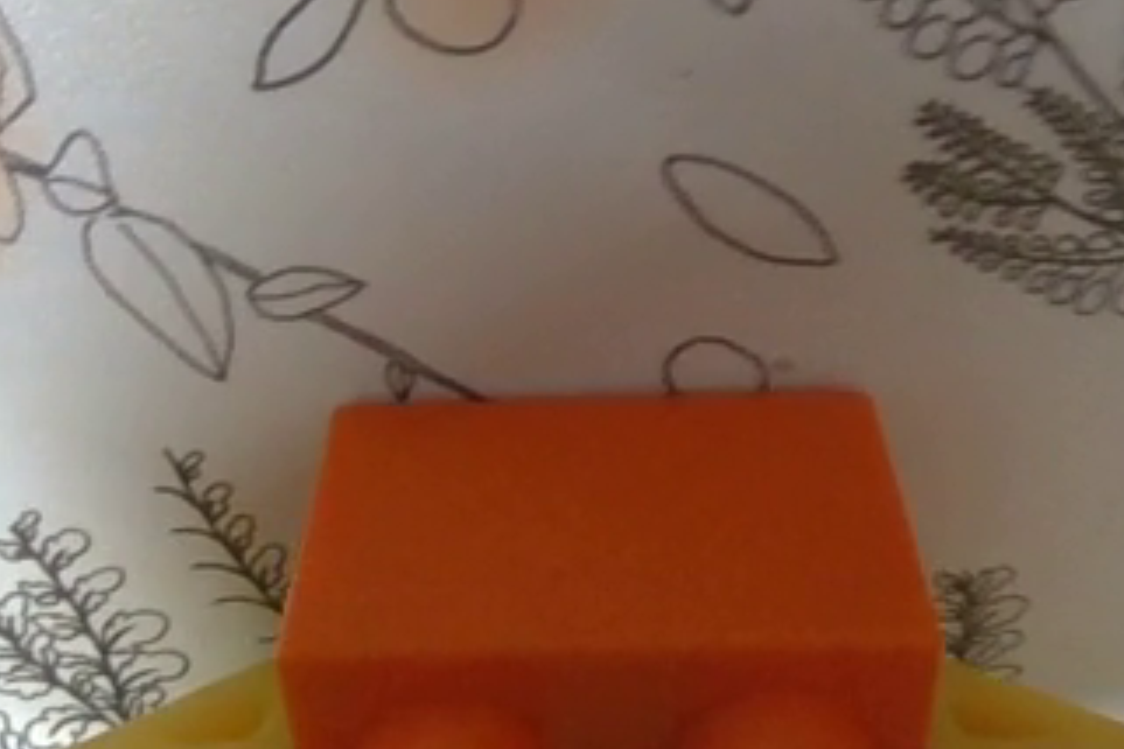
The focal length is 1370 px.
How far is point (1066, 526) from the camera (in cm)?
8.7
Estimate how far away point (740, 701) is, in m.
0.068
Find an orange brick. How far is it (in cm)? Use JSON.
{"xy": [607, 656], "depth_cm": 6.7}
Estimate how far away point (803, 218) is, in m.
0.075
